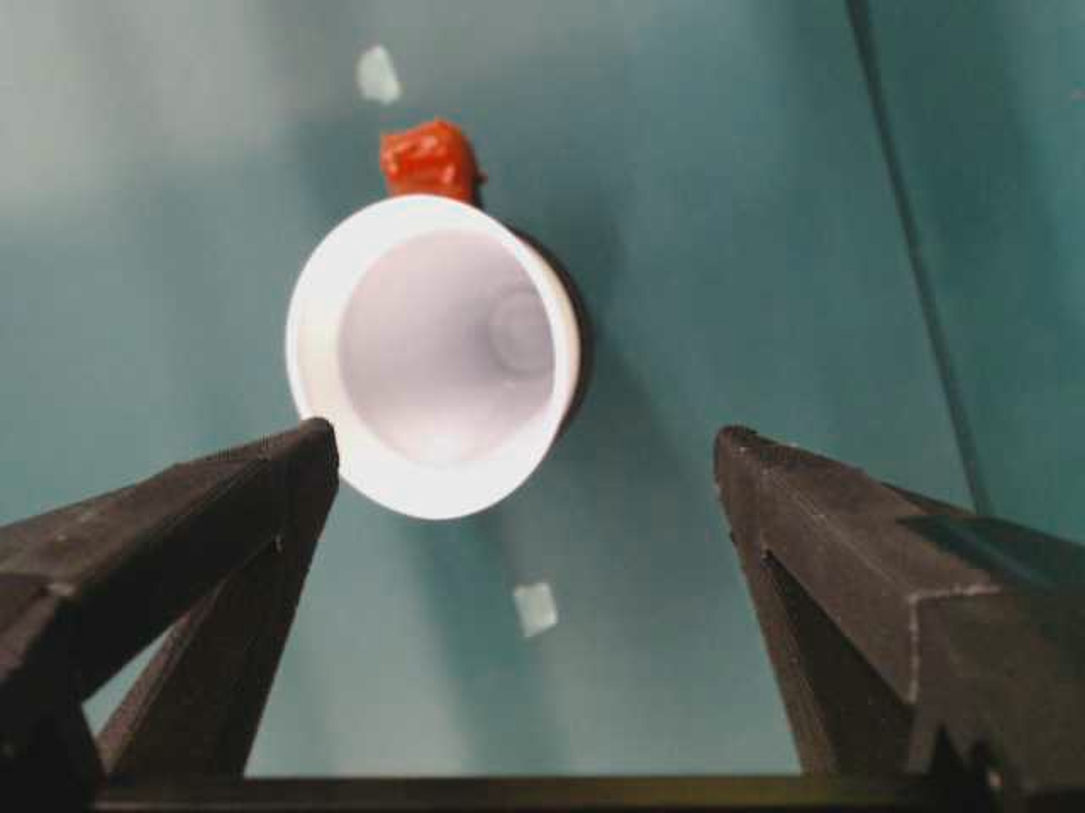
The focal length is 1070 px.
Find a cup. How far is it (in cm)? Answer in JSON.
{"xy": [431, 358], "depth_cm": 32.8}
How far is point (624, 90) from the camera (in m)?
0.348
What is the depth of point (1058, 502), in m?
0.359
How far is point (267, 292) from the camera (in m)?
0.361
